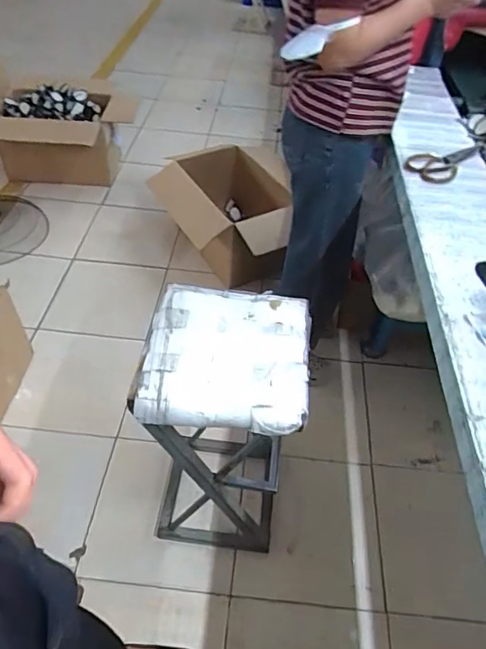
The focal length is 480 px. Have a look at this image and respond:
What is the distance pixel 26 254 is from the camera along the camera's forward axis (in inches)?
84.51

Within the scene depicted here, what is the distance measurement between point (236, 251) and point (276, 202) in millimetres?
444

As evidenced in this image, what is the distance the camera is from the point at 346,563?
1.311 metres

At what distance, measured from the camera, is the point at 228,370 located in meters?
0.847

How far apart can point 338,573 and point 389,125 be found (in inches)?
45.03

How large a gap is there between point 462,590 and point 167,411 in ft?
3.330

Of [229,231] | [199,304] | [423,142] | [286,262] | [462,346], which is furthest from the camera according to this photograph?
[229,231]

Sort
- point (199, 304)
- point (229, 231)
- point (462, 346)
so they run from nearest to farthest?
point (462, 346) → point (199, 304) → point (229, 231)

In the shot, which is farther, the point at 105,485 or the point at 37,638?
the point at 105,485

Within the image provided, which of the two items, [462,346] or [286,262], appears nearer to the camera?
[462,346]

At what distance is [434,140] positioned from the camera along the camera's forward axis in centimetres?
115.7

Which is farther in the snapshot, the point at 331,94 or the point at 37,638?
the point at 331,94

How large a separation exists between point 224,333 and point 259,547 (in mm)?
725

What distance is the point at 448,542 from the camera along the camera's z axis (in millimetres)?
1342

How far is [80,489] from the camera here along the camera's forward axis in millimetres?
1409

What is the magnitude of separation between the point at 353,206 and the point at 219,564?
991 mm

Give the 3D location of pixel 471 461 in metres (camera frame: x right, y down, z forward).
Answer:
(0.284, 0.170, 0.594)

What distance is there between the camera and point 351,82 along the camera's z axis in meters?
1.000

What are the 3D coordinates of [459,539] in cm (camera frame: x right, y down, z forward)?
(61.0, 60.5, 134.2)

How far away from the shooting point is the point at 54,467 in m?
1.445

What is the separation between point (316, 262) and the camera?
135.3cm

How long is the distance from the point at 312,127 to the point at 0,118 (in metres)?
1.940

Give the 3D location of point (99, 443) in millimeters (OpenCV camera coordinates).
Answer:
(-451, 372, 1504)
